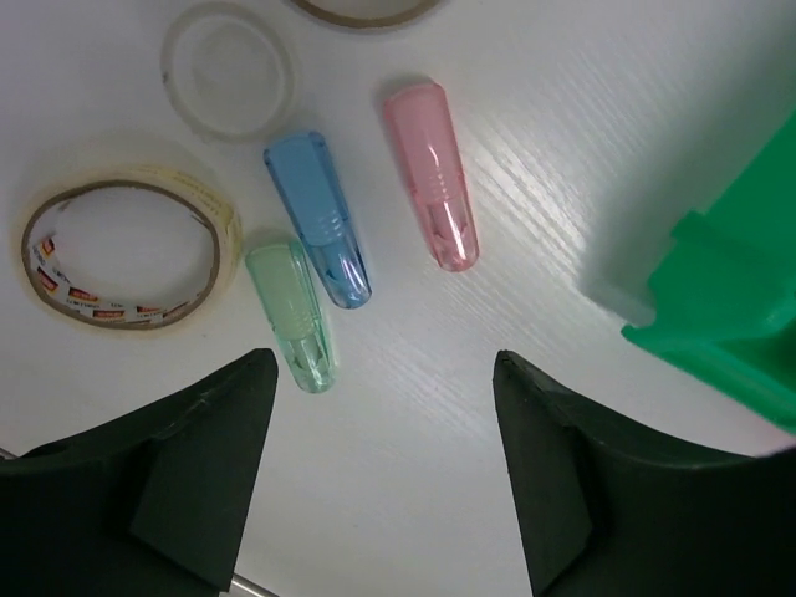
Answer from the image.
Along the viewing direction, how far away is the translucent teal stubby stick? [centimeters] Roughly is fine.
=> 22 centimetres
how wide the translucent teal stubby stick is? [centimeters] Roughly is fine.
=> 2 centimetres
